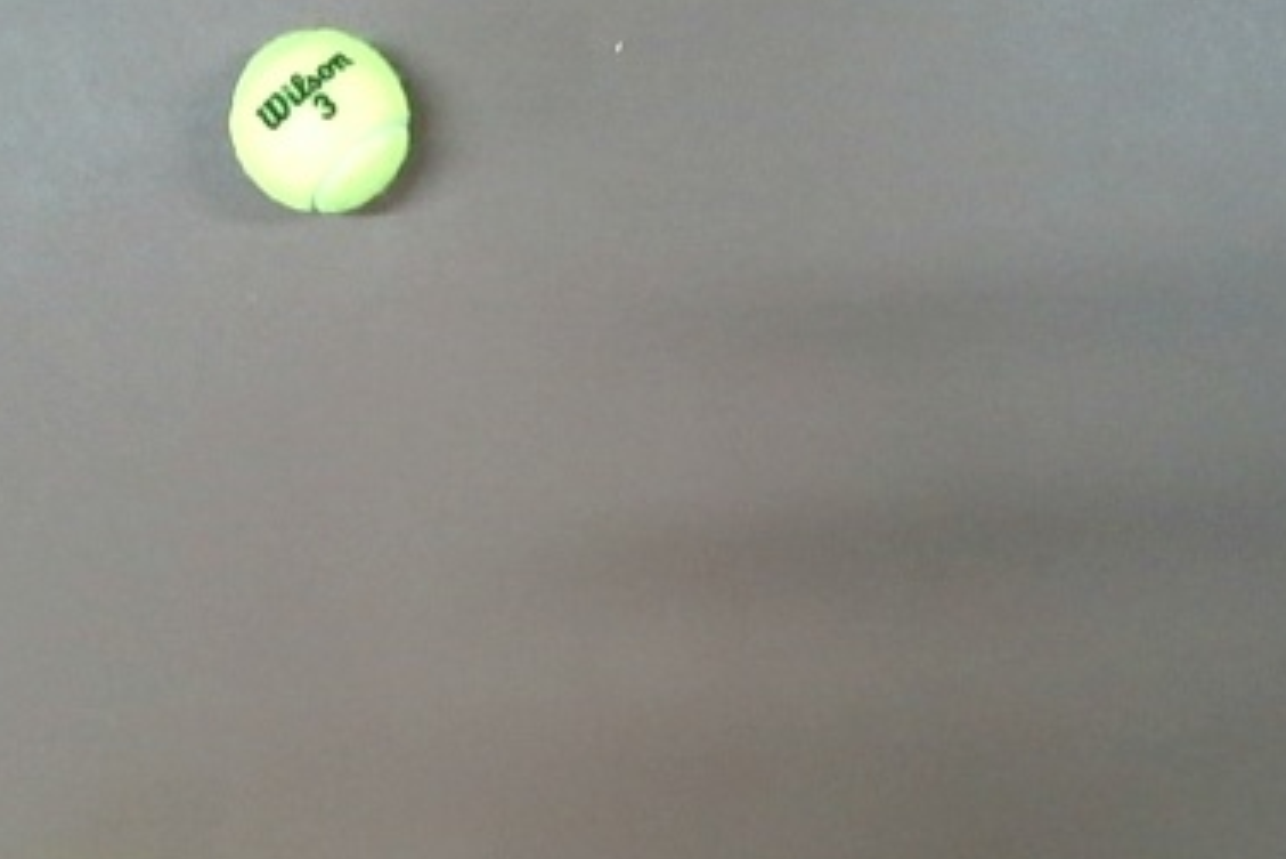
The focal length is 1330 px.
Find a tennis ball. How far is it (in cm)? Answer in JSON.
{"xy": [319, 104], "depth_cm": 48.7}
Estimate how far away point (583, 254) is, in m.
0.56
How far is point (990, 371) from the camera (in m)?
0.57
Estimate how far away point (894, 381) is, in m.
0.57
